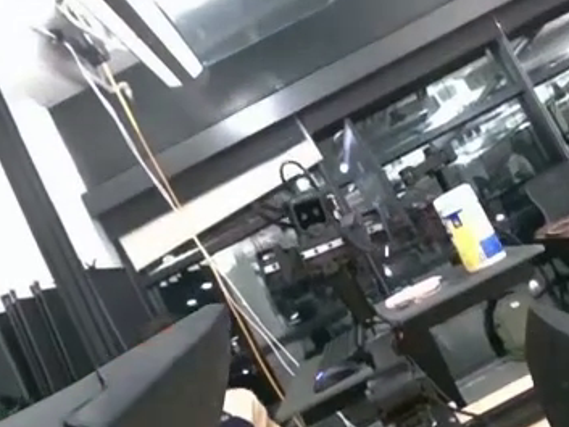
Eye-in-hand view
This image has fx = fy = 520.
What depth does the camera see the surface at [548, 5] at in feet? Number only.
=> 11.6
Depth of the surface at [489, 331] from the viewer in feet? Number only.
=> 11.2
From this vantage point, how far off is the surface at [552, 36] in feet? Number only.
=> 11.8
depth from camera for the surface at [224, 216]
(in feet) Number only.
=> 11.8
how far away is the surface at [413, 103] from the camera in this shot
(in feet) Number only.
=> 11.9
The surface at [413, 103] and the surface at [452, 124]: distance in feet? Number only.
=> 1.0
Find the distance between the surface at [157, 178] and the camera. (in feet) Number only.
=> 11.7
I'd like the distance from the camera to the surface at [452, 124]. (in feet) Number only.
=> 11.8
